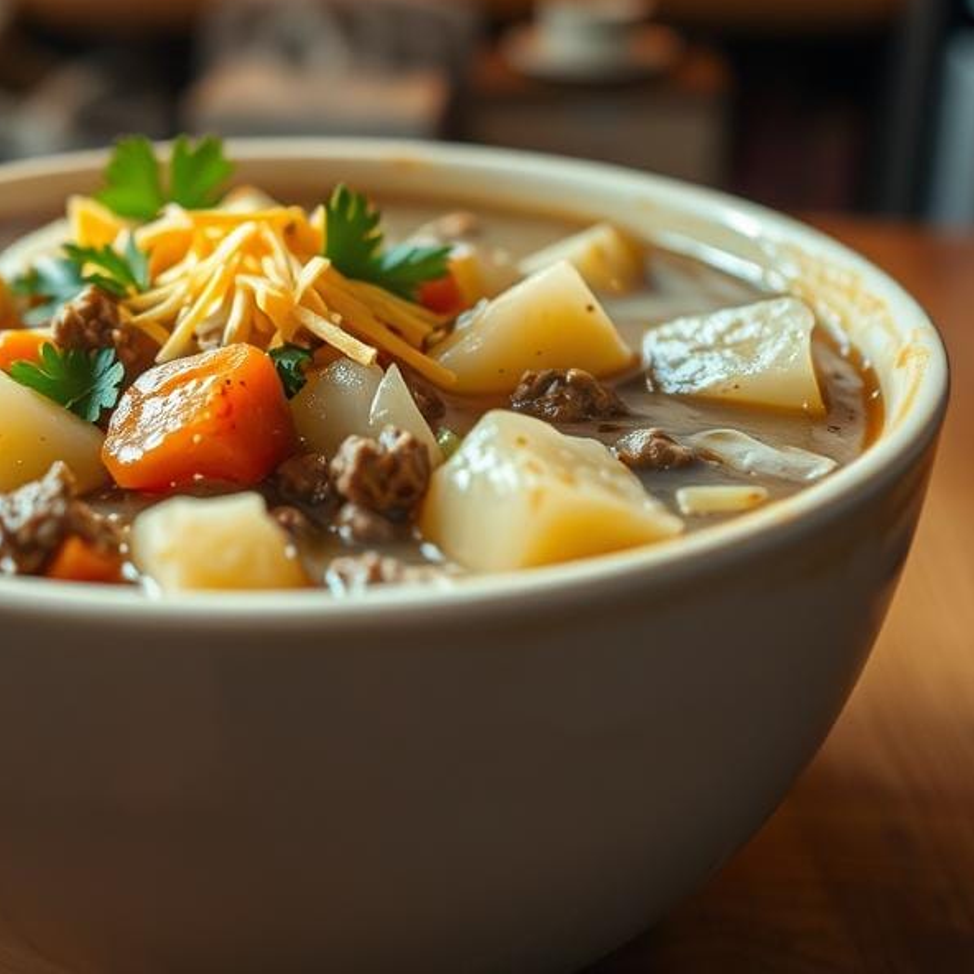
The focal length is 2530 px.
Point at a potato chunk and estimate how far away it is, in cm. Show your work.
Pixel: (537, 499)
Opposite edges: (426, 492), (678, 519)
Size in pixels = √((678 − 426)² + (519 − 492)²) = 253 px
Physical size ≈ 3.4 cm
Distance from the camera = focal length × physical size ÷ size in pixels = 2530 × 3.4 ÷ 253 = 34.0 cm
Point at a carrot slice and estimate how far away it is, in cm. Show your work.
Pixel: (201, 422)
Opposite edges: (104, 453), (287, 397)
Size in pixels = √((287 − 104)² + (453 − 397)²) = 191 px
Physical size ≈ 2.7 cm
Distance from the camera = focal length × physical size ÷ size in pixels = 2530 × 2.7 ÷ 191 = 35.8 cm
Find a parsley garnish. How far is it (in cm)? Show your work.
Pixel: (171, 185)
Opposite edges: (94, 193), (232, 166)
Size in pixels = √((232 − 94)² + (193 − 166)²) = 141 px
Physical size ≈ 2.4 cm
Distance from the camera = focal length × physical size ÷ size in pixels = 2530 × 2.4 ÷ 141 = 43.1 cm
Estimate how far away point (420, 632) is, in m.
0.296
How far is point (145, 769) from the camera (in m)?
0.303
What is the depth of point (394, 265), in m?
0.401
